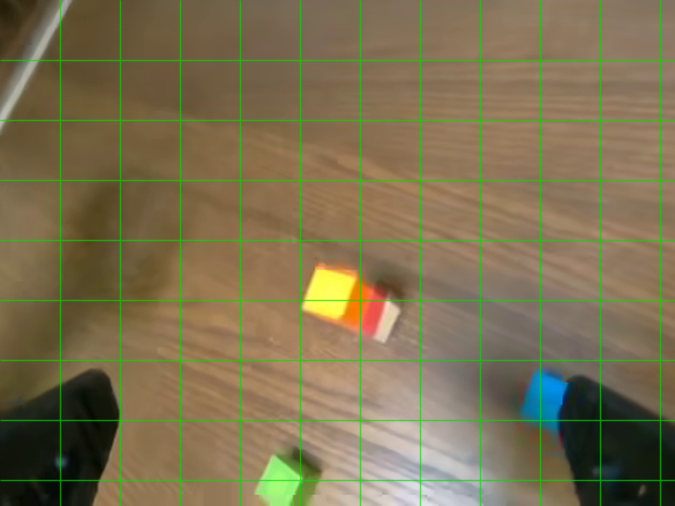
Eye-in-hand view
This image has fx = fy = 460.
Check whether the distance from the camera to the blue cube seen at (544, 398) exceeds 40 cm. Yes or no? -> no
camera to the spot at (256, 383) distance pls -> about 34.2 cm
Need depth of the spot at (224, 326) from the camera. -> about 37.2 cm
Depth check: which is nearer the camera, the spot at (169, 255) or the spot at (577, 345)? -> the spot at (577, 345)
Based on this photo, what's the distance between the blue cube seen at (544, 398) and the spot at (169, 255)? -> about 33.2 cm
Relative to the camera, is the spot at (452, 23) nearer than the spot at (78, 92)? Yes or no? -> yes
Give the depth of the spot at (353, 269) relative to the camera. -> about 34.4 cm
